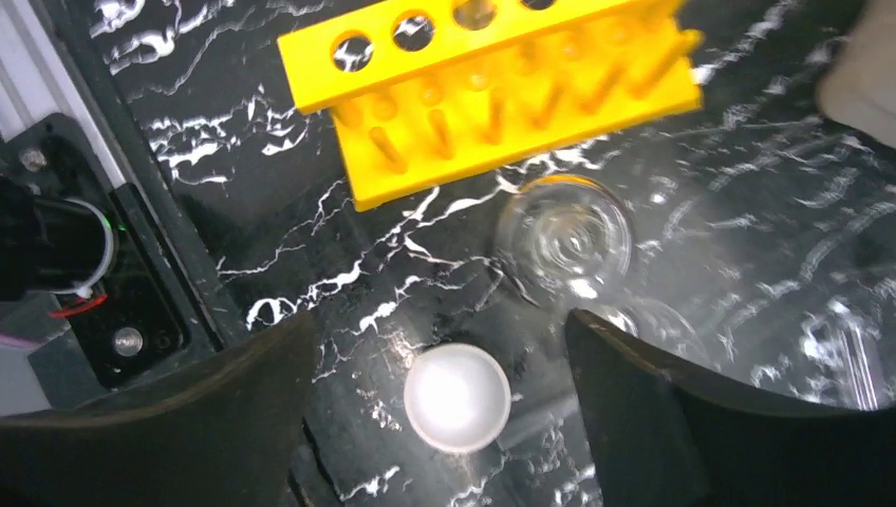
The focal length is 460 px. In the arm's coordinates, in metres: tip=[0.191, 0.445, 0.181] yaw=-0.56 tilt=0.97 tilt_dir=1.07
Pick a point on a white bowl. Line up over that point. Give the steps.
White bowl: at (455, 385)
Where the gripper would land: (455, 306)
Offset right in the picture ≈ 0.001 m
Offset up in the picture ≈ -0.048 m
Picture right, in the arm's axes = (cos(yaw), sin(yaw)) = (cos(-0.56), sin(-0.56)) = (0.847, -0.531)
Picture up, in the arm's axes = (-sin(yaw), cos(yaw)) = (0.531, 0.847)
Move = offset right * picture right + offset up * picture up = 0.001 * (0.847, -0.531) + (-0.048) * (0.531, 0.847) = (-0.025, -0.041) m
Goal = tip + move = (0.191, 0.445) + (-0.025, -0.041) = (0.166, 0.404) m
Distance to move = sqrt((-0.025)^2 + (-0.041)^2) = 0.048 m
Lined up to begin with (within 0.02 m)? 0.048 >= 0.02, so no
